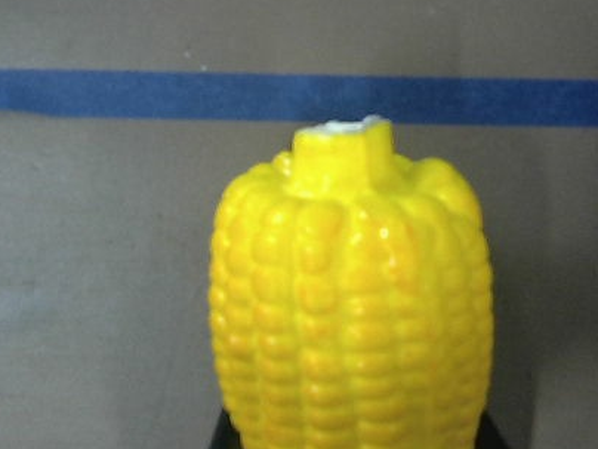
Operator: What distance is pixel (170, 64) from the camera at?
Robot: 142 mm
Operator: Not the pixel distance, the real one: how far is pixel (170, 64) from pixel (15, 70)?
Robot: 33 mm
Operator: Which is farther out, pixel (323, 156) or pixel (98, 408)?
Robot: pixel (98, 408)
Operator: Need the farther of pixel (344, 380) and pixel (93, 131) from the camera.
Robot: pixel (93, 131)
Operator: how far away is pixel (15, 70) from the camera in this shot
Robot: 142 mm
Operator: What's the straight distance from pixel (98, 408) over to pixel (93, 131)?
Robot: 68 mm
